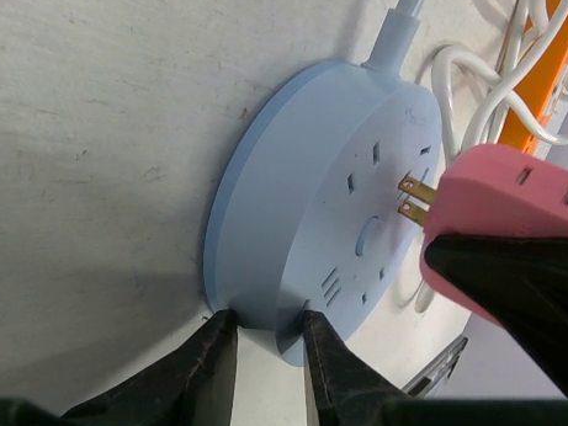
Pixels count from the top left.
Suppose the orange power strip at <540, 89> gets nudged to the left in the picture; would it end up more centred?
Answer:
yes
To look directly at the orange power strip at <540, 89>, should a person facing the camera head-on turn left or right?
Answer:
left
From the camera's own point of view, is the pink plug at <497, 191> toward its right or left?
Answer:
right
